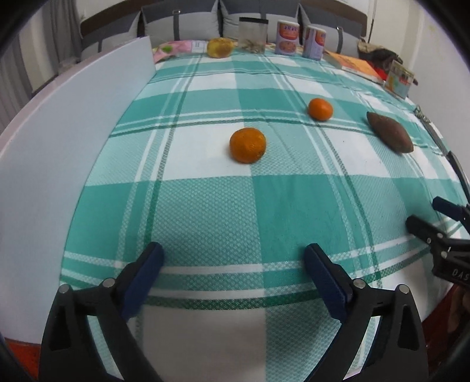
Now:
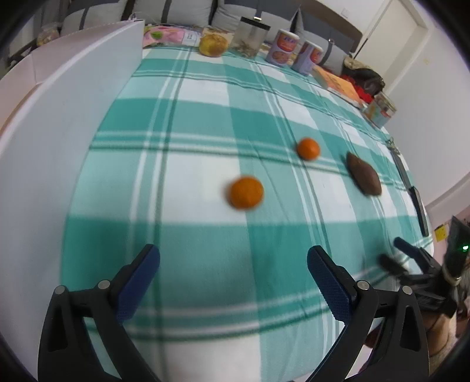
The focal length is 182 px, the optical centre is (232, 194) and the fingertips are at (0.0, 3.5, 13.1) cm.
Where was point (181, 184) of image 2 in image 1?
[185, 148]
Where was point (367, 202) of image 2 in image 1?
[400, 159]
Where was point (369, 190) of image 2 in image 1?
[399, 147]
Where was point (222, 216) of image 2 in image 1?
[224, 170]
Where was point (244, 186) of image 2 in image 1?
[241, 134]
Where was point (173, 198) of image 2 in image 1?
[176, 160]
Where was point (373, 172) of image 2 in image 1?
[397, 125]
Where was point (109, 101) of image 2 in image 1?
[127, 103]
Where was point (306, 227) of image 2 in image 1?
[325, 179]
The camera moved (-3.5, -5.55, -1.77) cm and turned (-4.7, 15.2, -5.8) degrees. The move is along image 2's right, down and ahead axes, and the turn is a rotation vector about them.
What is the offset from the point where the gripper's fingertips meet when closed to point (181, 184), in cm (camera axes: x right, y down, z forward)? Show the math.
In image 1: (185, 148)
Lens distortion: small
Corrected for the turn = (185, 148) rotated by (4.7, -15.2, 5.8) degrees = (133, 118)
Parallax in y = 118 - 184 = -66 px
Pixels from centre = 118 - 194 = -76 px
Depth = (focal length * move down - pixels from centre * move ahead) / parallax = (182 * (-5.55) - (-76) * (-1.77)) / (-66) = (-1010.1 - 134.52) / (-66) = -1144.62 / (-66) = 17.3 cm
Right of the camera ≈ -5.1 cm
Down from the camera ≈ -1.0 cm
From the fingertips = (right, down, depth) - fingertips = (-5.1, -1.0, 17.3) - (0.0, 3.5, 13.1) = (-5.1, -4.5, 4.2) cm
Is that point where the fingertips would close? no
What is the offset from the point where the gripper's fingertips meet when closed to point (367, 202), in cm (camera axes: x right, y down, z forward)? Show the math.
In image 1: (400, 159)
Lens distortion: too large to triangulate
Depth ≈ 24.2 cm
Right of the camera ≈ 22.5 cm
Down from the camera ≈ 1.3 cm
From the fingertips = (right, down, depth) - fingertips = (22.5, 1.3, 24.2) - (0.0, 3.5, 13.1) = (22.5, -2.2, 11.1) cm
Is that point where the fingertips would close? no
